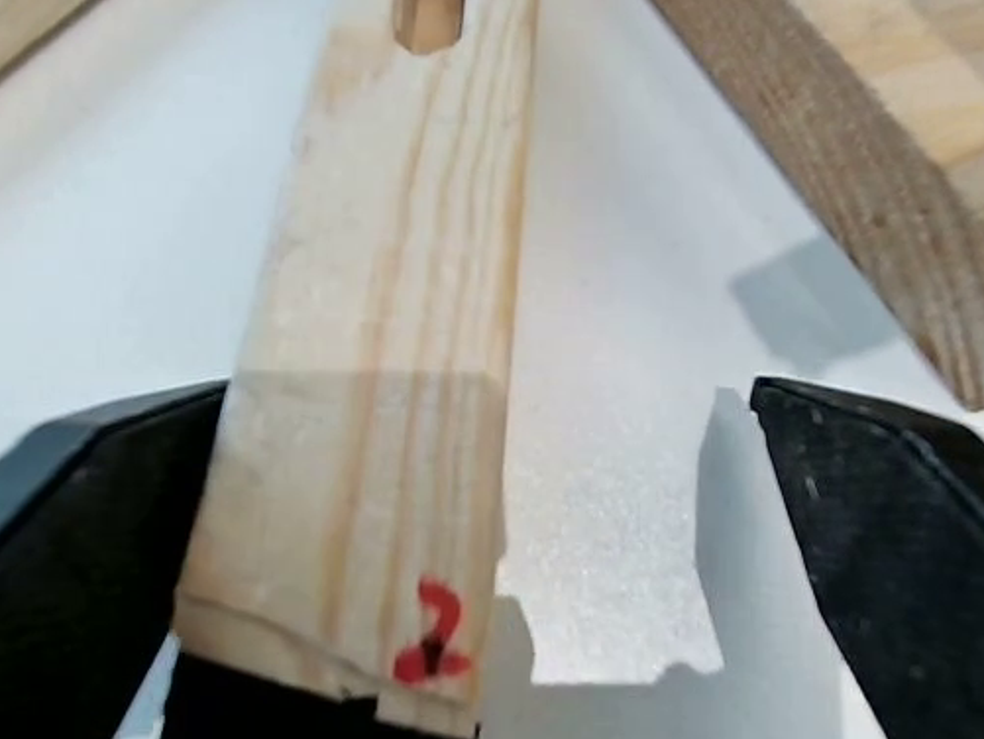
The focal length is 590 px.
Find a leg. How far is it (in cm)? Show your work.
Location: (391, 303)
Edge pixels: (267, 257), (515, 296)
Size in the image = √((515 - 267)² + (296 - 257)²) = 251 px
True size ≈ 3.3 cm
Depth = focal length × true size / size in the image = 590 × 3.3 / 251 = 7.8 cm
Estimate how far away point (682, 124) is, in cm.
12.0
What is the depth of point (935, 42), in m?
0.096
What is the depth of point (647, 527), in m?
0.094
